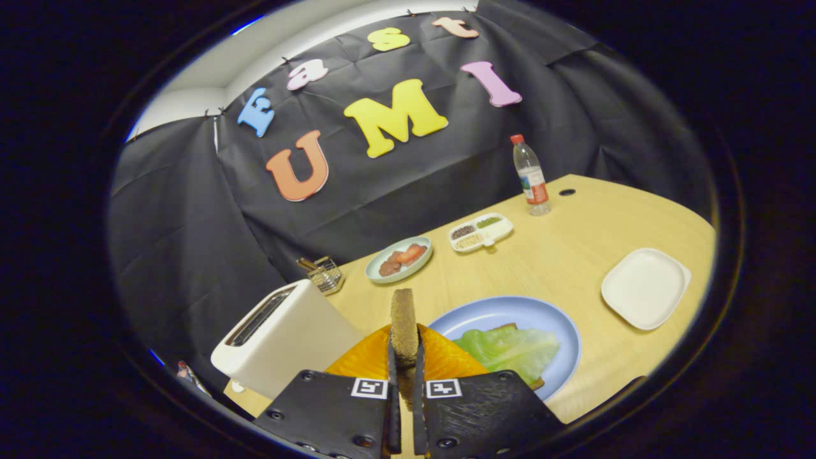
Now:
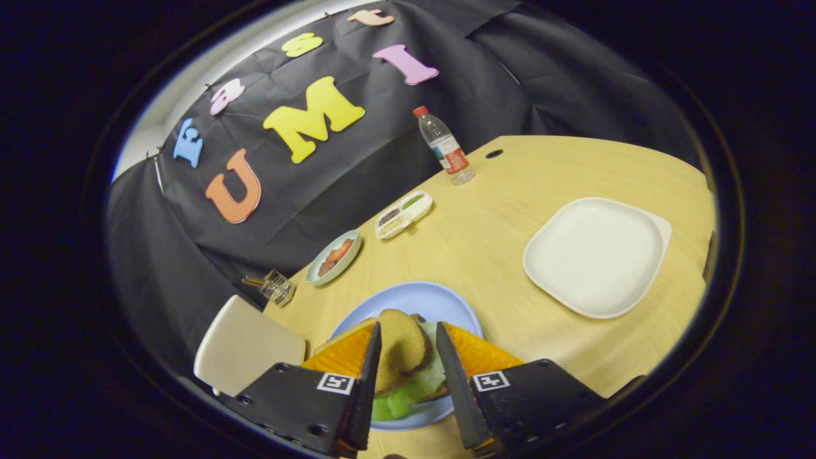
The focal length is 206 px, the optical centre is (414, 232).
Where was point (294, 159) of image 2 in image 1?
[370, 153]
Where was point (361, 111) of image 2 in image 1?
[444, 121]
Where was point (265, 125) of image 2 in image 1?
[346, 112]
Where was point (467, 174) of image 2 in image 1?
[544, 207]
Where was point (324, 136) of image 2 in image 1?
[404, 138]
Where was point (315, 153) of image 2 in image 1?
[392, 152]
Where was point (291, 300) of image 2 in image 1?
[339, 291]
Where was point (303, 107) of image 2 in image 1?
[388, 104]
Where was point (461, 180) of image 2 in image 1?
[538, 211]
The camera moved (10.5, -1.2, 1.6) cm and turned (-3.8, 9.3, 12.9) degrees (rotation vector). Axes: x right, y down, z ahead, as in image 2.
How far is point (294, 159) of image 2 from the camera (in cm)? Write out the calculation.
Same point in image 1: (370, 153)
Lens distortion: too large to triangulate
Depth ≈ 66.9 cm
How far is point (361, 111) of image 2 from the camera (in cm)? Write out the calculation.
Same point in image 1: (444, 121)
Lens distortion: too large to triangulate
Depth ≈ 64.7 cm
